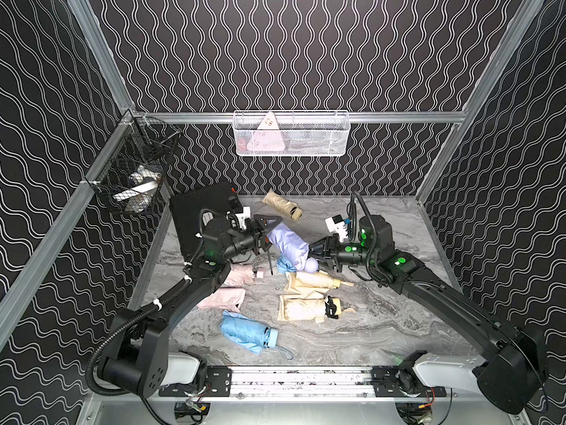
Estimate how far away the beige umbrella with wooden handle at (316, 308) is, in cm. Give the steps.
Endpoints: (316, 294), (316, 323)
Actual size ~ 9.3 cm
Size in pixels = 323 - 294 = 29 px
Focal length ~ 260 px
Depth = focal length * actual size / size in pixels = 260 * 9.3 / 29 = 83.4 cm
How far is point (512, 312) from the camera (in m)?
0.76
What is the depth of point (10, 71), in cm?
52.5
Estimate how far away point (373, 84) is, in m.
0.90
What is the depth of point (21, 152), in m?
0.55
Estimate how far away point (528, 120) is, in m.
0.72
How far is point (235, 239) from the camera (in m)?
0.69
